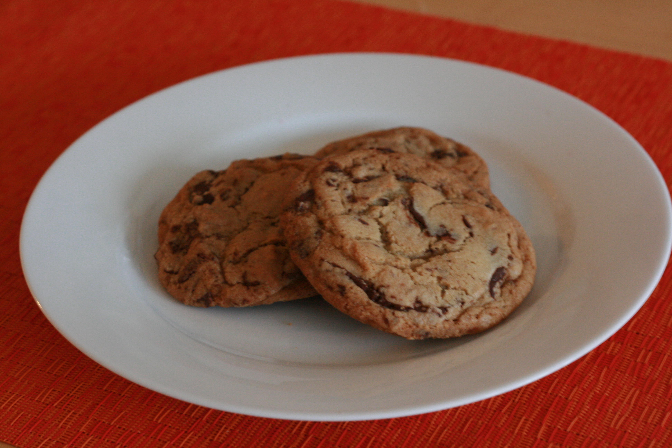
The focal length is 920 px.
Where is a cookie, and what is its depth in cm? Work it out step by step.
Location: (406, 245)
Opposite edges: (287, 199), (529, 289)
Apparent size = sqrt((529 - 287)**2 + (289 - 199)**2) = 258 px
True size ~ 9.4 cm
Distance from the camera = focal length * true size / apparent size = 920 * 9.4 / 258 = 33.5 cm
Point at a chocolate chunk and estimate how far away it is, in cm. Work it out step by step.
Location: (381, 295)
Opposite edges: (345, 274), (425, 312)
Apparent size = sqrt((425 - 345)**2 + (312 - 274)**2) = 89 px
True size ~ 3.1 cm
Distance from the camera = focal length * true size / apparent size = 920 * 3.1 / 89 = 32.0 cm
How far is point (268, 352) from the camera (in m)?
0.329
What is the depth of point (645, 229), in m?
0.343
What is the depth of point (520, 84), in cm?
43.8
